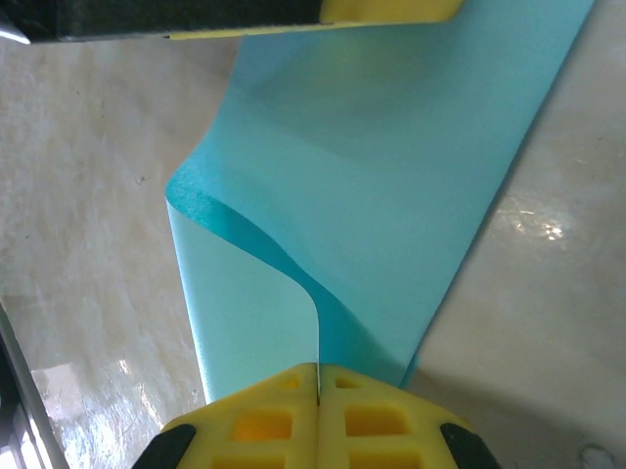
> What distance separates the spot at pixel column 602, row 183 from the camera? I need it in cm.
approximately 6.8 centimetres
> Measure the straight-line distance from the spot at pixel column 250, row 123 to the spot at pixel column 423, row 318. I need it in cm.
approximately 8.1 centimetres
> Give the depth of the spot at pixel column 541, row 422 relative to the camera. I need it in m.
approximately 0.074 metres
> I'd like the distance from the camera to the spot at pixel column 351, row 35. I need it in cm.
approximately 10.1 centimetres
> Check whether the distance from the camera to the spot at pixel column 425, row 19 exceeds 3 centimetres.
yes
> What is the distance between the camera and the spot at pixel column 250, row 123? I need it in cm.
approximately 12.6 centimetres
